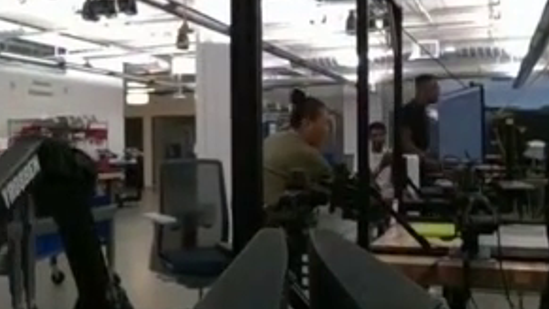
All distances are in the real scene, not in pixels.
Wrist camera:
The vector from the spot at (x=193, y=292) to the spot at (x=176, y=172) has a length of 2.6 feet.
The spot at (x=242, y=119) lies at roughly 2.6 feet from the camera.
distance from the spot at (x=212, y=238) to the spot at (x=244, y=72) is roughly 9.0 feet
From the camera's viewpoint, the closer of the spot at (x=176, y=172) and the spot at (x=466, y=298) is the spot at (x=466, y=298).
